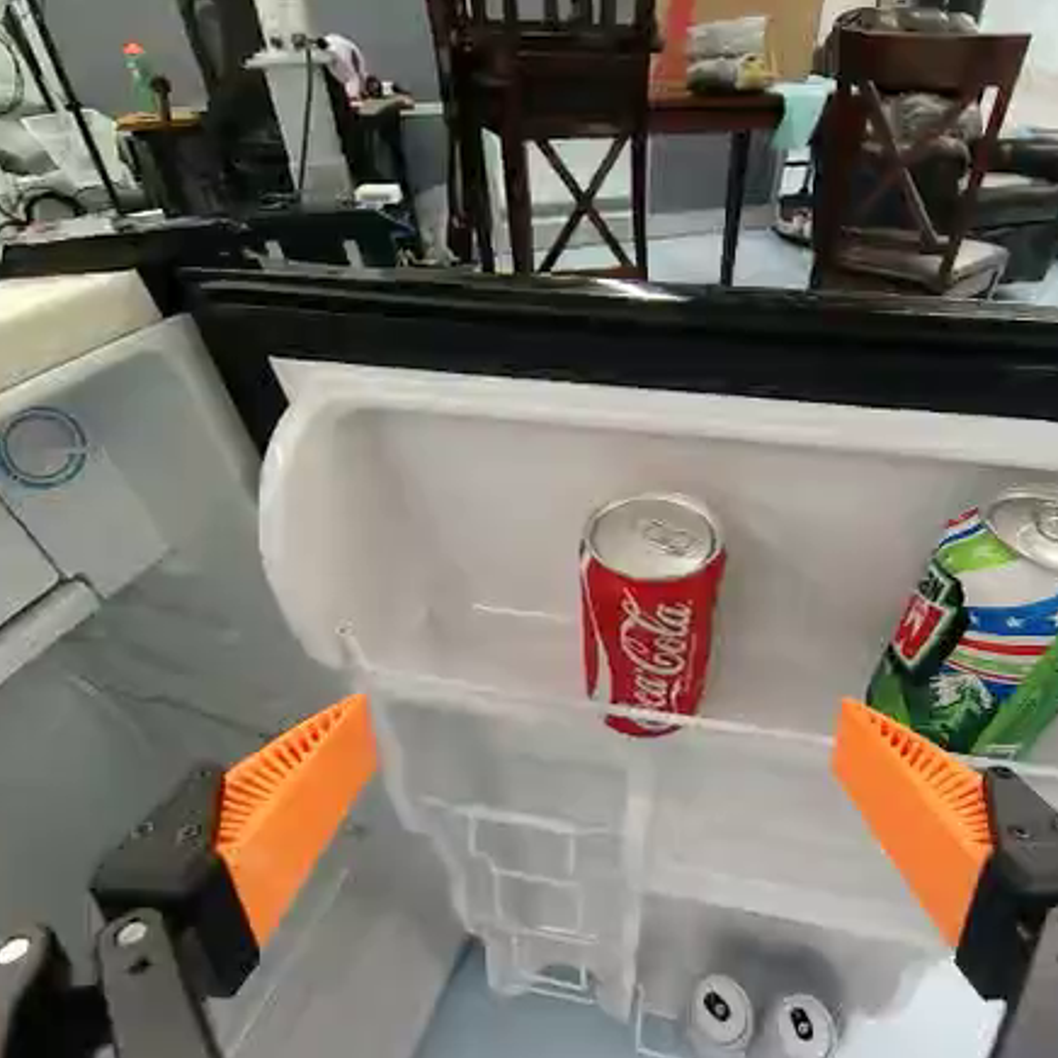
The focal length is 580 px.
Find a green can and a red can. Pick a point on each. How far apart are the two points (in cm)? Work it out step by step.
Green can: pixel (1013, 619), depth ≈ 19.0 cm
Red can: pixel (653, 612), depth ≈ 21.3 cm
Gap in the image plane ≈ 11.6 cm
Depth gap = 21.3 − 19.0 = 2.3 cm
Total distance = √(gap in the image plane² + depth gap²) = √(11.6² + 2.3²) = 11.8 cm
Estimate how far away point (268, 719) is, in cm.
48.9
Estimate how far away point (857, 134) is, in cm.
145.3
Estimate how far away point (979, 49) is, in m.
1.18
